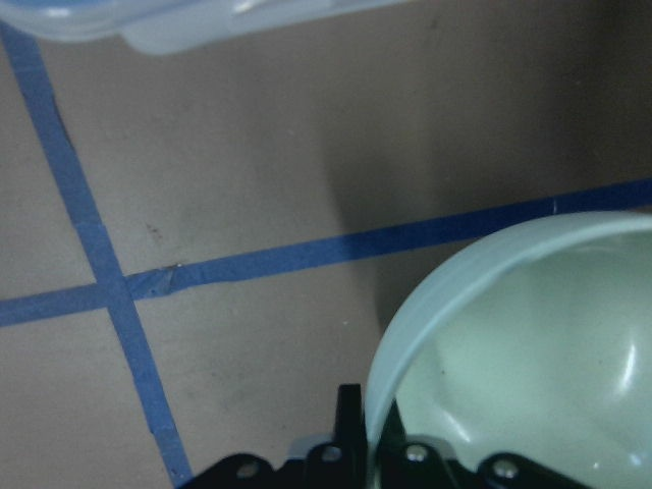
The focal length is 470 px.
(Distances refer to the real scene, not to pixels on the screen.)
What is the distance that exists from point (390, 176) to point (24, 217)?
12.6 cm

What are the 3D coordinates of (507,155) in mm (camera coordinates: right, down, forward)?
(60, -30, 159)

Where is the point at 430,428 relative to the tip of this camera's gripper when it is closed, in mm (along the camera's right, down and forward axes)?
(27, 12, 20)

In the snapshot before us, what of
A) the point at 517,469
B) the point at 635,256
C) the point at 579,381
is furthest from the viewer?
the point at 579,381

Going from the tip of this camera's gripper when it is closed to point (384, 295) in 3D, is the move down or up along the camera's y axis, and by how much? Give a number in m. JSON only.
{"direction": "up", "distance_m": 0.039}

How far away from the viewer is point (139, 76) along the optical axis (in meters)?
0.148

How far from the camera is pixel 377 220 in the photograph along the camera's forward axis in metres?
0.165

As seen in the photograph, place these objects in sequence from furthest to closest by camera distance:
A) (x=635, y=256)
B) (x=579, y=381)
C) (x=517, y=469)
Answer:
1. (x=579, y=381)
2. (x=635, y=256)
3. (x=517, y=469)

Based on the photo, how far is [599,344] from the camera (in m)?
0.167

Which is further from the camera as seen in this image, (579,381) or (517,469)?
(579,381)

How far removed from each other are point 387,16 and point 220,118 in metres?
0.061

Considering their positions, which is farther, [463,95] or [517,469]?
[463,95]

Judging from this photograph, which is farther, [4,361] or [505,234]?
[4,361]

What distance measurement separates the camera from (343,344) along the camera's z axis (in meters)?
0.182

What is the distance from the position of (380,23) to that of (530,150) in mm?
64

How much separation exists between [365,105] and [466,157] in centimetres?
3.8

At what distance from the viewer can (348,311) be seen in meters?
0.177

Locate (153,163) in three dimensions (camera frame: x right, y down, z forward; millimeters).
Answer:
(-58, -27, 157)

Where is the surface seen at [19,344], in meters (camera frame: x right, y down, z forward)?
(-0.117, 0.038, 0.178)

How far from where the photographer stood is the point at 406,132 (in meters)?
0.156

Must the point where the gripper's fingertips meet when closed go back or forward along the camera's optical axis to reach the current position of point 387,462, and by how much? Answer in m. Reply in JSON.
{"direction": "back", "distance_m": 0.047}

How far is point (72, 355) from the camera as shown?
18.1cm

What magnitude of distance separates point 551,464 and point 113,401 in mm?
169

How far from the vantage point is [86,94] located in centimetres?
14.9

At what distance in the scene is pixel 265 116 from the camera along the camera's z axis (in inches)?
6.02

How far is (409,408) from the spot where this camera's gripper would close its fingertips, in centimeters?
2.4
